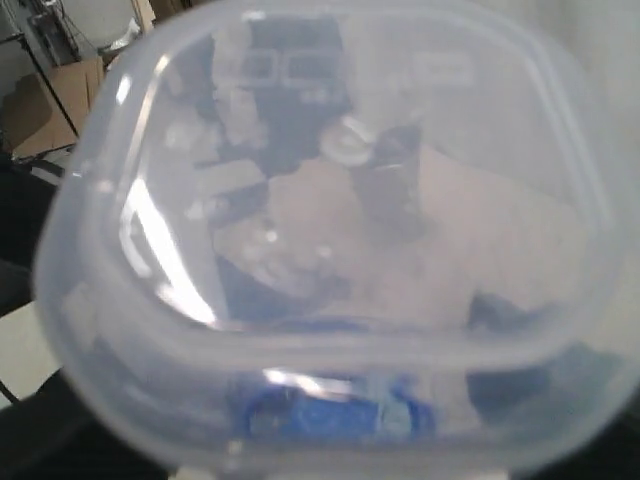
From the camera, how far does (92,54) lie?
1819 millimetres

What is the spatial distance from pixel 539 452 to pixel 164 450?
67mm

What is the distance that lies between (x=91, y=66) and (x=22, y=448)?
194.0 cm

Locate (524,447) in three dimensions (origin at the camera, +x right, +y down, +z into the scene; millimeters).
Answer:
(38, 42, 91)

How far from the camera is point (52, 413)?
70 mm

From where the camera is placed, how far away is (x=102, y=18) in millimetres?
1787

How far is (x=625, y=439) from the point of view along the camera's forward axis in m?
0.059

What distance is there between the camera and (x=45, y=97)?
1.733 m

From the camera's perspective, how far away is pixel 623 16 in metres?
0.411

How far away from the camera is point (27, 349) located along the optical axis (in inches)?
22.34

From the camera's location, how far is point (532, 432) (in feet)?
0.291

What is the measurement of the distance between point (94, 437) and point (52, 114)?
6.409 feet

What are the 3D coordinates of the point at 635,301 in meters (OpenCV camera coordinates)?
(0.252, 0.064, 0.396)

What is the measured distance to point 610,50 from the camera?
1.431ft

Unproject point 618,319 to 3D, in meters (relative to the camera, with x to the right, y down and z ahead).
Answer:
(0.236, 0.077, 0.391)

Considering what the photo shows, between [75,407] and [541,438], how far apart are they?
0.245 ft
